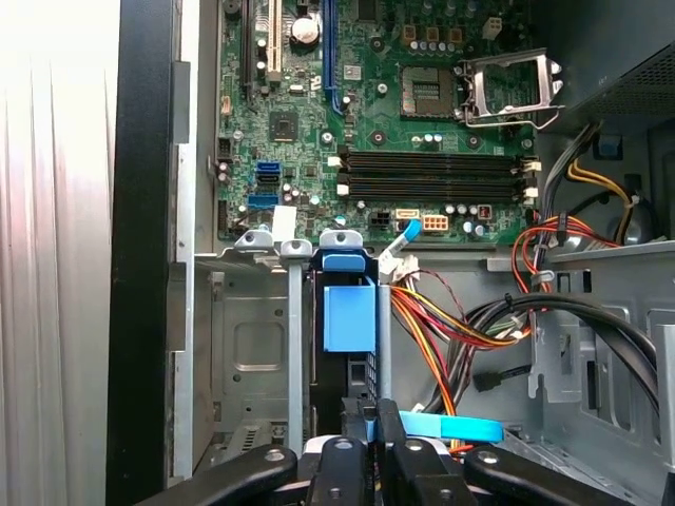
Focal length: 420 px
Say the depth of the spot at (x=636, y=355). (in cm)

21.3 cm

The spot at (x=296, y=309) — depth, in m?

0.166 m

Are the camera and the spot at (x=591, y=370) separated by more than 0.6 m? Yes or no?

no

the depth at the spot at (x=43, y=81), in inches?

12.4 in

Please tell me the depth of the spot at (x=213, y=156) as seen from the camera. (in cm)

29.7 cm

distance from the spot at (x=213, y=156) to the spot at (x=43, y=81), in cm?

15.0 cm

